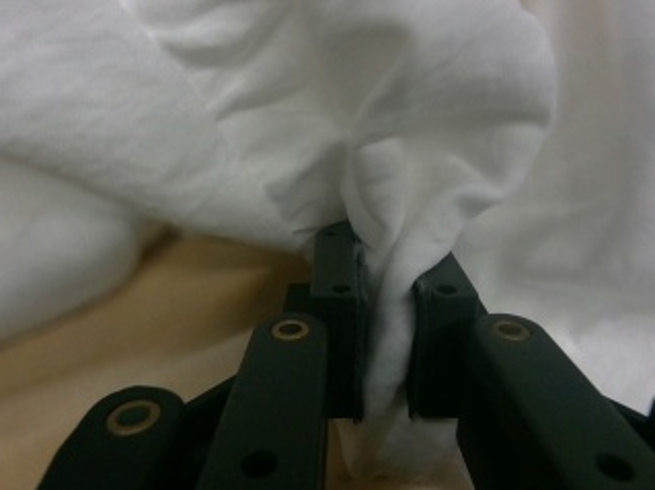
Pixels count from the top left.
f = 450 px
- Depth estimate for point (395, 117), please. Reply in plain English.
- Roughly 96 mm from the viewpoint.
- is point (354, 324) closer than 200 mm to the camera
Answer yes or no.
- yes
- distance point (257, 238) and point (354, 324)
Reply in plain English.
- Just about 40 mm.
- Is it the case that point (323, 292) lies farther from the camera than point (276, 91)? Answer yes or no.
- no
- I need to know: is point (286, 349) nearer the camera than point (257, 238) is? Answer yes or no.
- yes
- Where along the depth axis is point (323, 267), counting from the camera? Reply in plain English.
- Approximately 87 mm.
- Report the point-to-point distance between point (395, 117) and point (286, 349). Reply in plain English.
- Around 56 mm, point to point.
